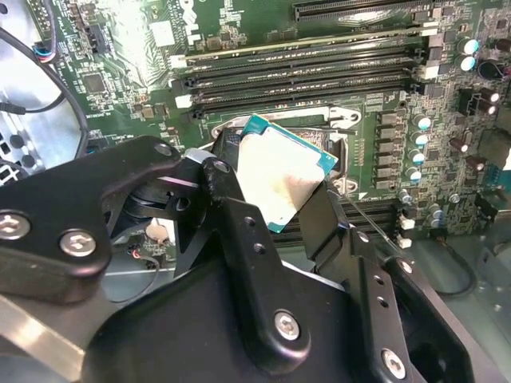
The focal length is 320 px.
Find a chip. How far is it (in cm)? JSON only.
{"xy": [93, 81], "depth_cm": 20.5}
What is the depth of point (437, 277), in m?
0.241
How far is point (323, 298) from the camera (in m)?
0.084
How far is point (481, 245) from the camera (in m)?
0.258
